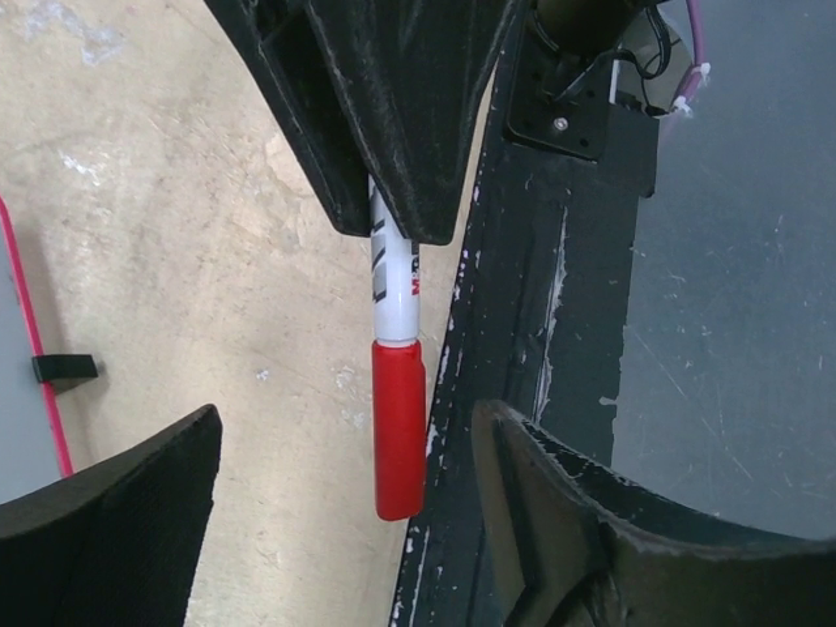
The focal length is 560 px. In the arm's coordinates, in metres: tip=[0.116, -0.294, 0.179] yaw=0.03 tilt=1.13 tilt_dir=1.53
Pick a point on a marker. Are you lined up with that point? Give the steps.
Marker: at (395, 251)
Spot straight below the gripper: (356, 410)
Gap right in the picture ~ 0.002 m
Gap up in the picture ~ 0.026 m
Picture right, in the arm's axes = (cos(yaw), sin(yaw)) = (cos(0.03), sin(0.03)) = (1.000, 0.030)
Picture up, in the arm's axes = (-sin(yaw), cos(yaw)) = (-0.030, 1.000)
Move = gap right * picture right + gap up * picture up = 0.002 * (1.000, 0.030) + 0.026 * (-0.030, 1.000) = (0.001, 0.026) m
New position = tip + move = (0.116, -0.294) + (0.001, 0.026) = (0.117, -0.268) m
Distance to move = sqrt(0.001**2 + 0.026**2) = 0.026 m
Lined up (within 0.02 m)? 0.026 >= 0.02, so no
